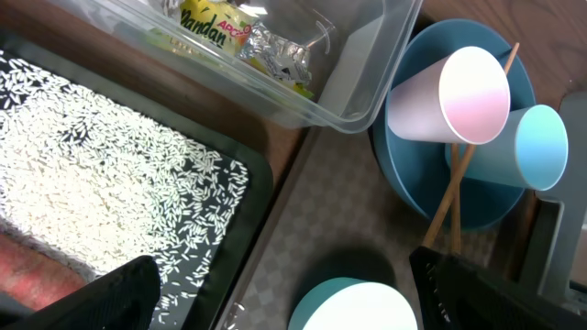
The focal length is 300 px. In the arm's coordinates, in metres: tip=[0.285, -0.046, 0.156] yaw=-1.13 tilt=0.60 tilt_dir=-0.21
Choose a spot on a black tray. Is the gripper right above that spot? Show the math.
Black tray: at (233, 252)
Going straight down, the gripper lands at: (219, 208)
Offset right in the image ≈ 0.012 m
Offset up in the image ≈ -0.037 m
Image right, in the arm's axes = (cos(yaw), sin(yaw)) = (cos(-1.13), sin(-1.13)) = (0.427, -0.904)
Image up, in the arm's axes = (-sin(yaw), cos(yaw)) = (0.904, 0.427)
Move = offset right × image right + offset up × image up = 0.012 × (0.427, -0.904) + (-0.037) × (0.904, 0.427) = (-0.028, -0.027) m
Goal = tip + move = (0.285, -0.046) + (-0.028, -0.027) = (0.257, -0.073) m
Length of the move = √((-0.028)² + (-0.027)²) = 0.039 m
Lined up (within 0.02 m)? 0.039 ≥ 0.02, so no
